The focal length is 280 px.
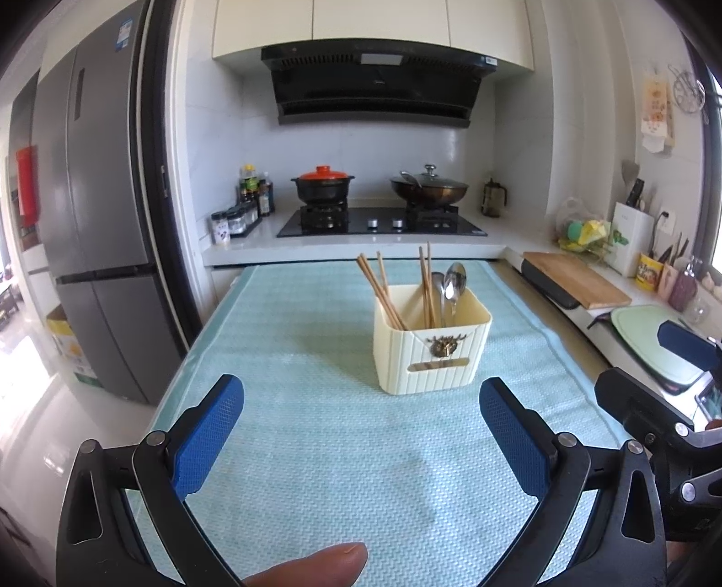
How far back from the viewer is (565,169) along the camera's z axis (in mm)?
807

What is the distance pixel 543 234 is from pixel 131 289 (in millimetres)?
1596

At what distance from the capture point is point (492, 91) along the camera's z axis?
1.065 metres

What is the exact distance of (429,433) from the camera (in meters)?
0.348

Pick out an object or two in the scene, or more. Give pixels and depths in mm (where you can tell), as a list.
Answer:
- light green mat (317, 453): 324 mm
- cream ribbed utensil holder (431, 352): 372 mm
- fridge (102, 224)

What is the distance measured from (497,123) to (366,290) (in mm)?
1169

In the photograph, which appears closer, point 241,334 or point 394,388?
point 394,388

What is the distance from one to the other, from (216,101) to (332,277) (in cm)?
84.0

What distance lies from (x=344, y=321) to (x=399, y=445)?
30.9 cm

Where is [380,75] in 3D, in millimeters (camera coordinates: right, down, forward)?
(79, -890, 901)

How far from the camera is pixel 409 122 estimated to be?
1164mm

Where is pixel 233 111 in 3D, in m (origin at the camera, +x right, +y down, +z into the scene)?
(-0.561, -0.809, 0.971)

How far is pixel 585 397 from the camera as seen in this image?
0.360m

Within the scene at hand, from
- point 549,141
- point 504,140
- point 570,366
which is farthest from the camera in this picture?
point 504,140

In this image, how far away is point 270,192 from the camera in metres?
1.218

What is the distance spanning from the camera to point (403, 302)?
18.51 inches

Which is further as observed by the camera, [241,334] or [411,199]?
[411,199]

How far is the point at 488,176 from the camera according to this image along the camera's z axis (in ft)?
4.222
